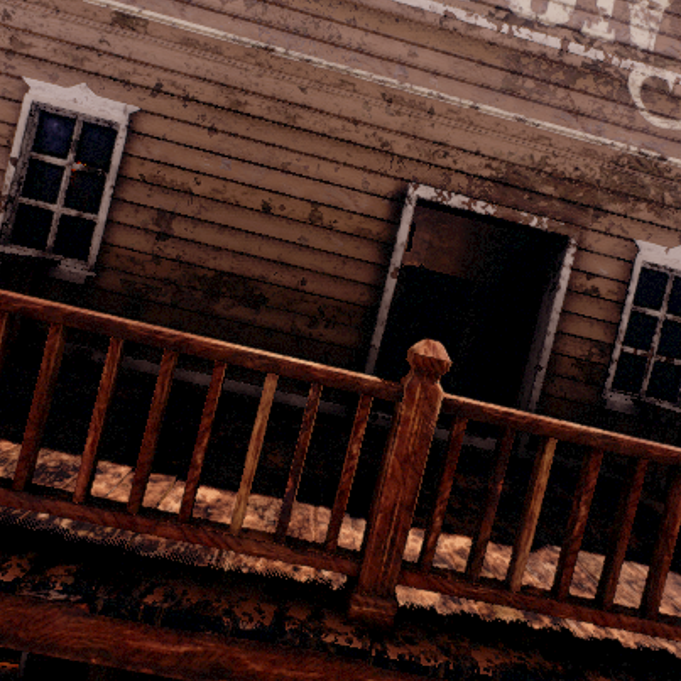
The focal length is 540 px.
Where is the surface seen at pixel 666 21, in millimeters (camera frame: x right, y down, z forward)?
(3267, -3205, 5112)

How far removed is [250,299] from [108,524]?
323 cm

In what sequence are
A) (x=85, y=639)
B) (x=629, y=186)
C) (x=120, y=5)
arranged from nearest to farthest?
(x=85, y=639)
(x=120, y=5)
(x=629, y=186)

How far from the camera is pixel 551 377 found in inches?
212

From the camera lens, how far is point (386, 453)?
221 centimetres

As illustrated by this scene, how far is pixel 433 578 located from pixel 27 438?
65.3 inches

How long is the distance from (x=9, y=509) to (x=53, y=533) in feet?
0.88

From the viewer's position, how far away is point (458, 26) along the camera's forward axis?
16.5 ft

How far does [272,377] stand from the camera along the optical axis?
213cm

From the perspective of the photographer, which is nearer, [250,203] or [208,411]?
[208,411]

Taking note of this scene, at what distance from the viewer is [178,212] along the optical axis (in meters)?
5.06

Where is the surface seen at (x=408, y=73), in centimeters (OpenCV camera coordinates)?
(66, -259, 504)

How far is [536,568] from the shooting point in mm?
3069

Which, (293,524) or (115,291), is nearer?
(293,524)

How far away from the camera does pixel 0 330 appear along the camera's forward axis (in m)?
2.06

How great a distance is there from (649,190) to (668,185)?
0.20 meters

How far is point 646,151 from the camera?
17.1 ft

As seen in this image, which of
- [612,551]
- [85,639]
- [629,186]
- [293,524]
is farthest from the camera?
[629,186]

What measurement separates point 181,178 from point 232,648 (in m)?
4.14

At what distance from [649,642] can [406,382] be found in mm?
1735

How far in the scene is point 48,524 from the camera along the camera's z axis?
2.35 m

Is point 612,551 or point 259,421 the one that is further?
point 612,551

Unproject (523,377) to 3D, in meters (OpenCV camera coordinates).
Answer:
(1.88, 0.36, 5.52)
